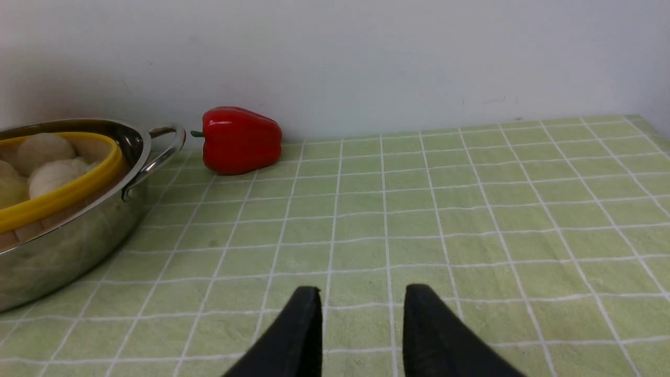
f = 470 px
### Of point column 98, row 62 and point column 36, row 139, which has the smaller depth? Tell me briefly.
point column 36, row 139

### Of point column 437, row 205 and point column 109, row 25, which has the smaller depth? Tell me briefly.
point column 437, row 205

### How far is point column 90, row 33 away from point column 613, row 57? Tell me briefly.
About 22.0 inches.

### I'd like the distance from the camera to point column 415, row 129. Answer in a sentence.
That's 22.1 inches.

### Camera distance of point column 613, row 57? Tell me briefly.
About 19.7 inches.

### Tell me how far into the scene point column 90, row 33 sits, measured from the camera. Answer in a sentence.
The camera is 20.3 inches from point column 90, row 33.

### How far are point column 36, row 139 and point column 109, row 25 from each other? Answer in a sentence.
My estimate is 5.7 inches.

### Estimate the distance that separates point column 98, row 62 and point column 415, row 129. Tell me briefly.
roughly 14.5 inches

